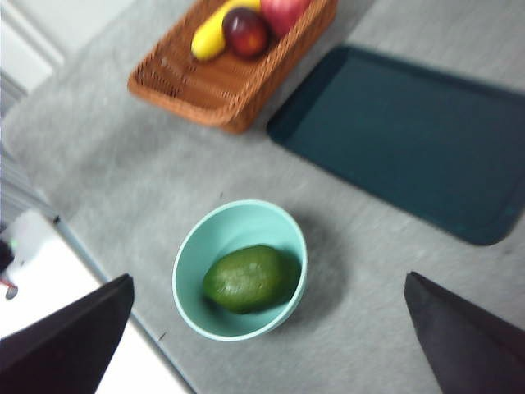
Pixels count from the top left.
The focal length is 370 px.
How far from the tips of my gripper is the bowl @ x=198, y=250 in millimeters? 227 millimeters
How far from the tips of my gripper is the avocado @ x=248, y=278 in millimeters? 182 millimeters
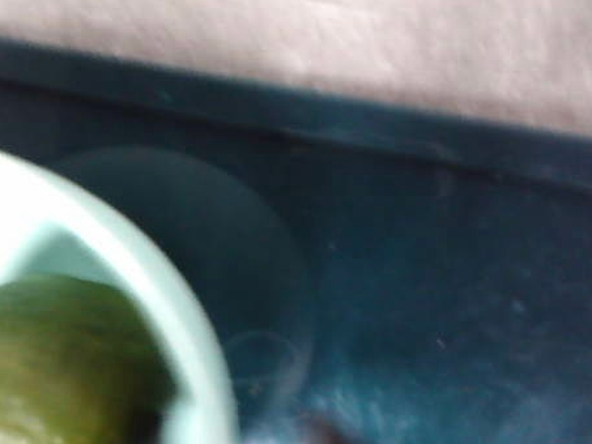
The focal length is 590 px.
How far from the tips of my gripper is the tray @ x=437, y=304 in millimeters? 50 millimeters
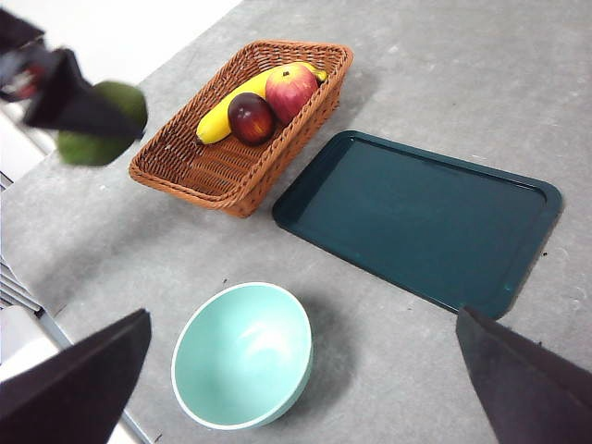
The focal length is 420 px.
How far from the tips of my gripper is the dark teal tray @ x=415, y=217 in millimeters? 327 millimeters
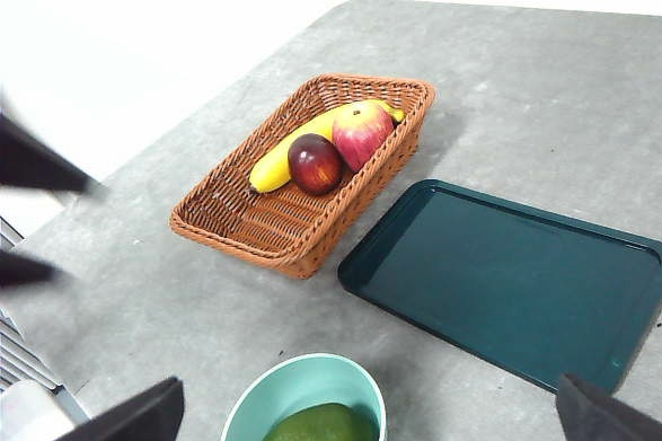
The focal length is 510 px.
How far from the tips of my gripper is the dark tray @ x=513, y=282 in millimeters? 342 millimeters
